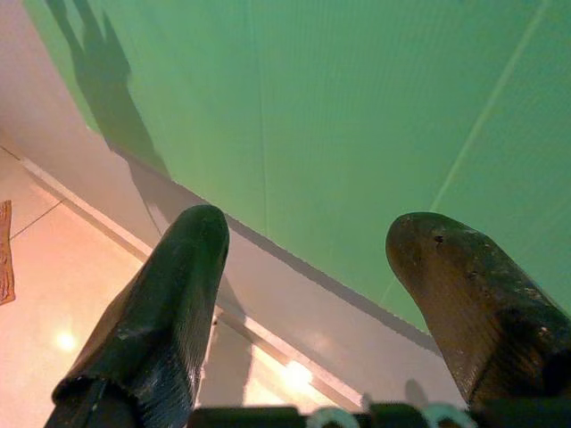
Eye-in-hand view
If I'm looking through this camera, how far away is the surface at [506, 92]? Around 13.6 cm.
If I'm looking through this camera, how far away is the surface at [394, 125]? Around 17.7 cm.
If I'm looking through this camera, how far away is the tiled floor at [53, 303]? Around 84.8 cm.
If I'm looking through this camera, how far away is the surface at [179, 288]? Around 6.5 cm.
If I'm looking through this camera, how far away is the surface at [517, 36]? Around 12.3 cm.
